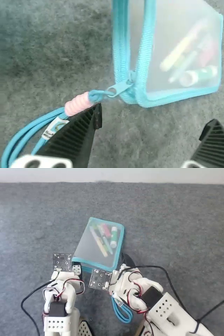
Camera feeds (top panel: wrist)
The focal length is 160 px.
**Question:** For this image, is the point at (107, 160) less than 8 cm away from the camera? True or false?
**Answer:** False.

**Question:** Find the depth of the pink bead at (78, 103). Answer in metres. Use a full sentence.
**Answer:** The estimated depth of the pink bead at (78, 103) from the camera is 0.15 m.

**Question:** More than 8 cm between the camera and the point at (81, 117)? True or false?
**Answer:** True.

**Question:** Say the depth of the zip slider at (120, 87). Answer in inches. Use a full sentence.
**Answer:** The distance from the camera to the zip slider at (120, 87) is 5 in.

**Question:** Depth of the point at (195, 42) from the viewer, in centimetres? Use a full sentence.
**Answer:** The camera sees the point at (195, 42) at a depth of 24 cm.

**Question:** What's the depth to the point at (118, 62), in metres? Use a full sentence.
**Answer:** The point at (118, 62) lies at roughly 0.14 m from the camera.

